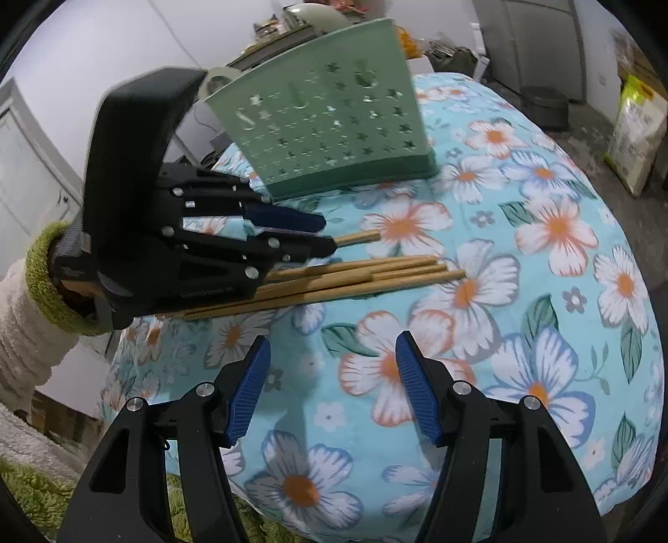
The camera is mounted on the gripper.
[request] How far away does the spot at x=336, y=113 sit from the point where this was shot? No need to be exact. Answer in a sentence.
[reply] The estimated depth of the spot at x=336, y=113 from the camera is 0.18 m.
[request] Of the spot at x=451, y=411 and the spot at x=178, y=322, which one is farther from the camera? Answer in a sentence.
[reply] In this photo, of the spot at x=178, y=322 and the spot at x=451, y=411, the more distant one is the spot at x=178, y=322.
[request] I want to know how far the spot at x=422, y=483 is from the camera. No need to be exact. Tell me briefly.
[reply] The depth of the spot at x=422, y=483 is 0.08 m.
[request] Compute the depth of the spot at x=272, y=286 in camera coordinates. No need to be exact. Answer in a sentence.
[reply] The z-distance from the camera to the spot at x=272, y=286 is 0.18 m.
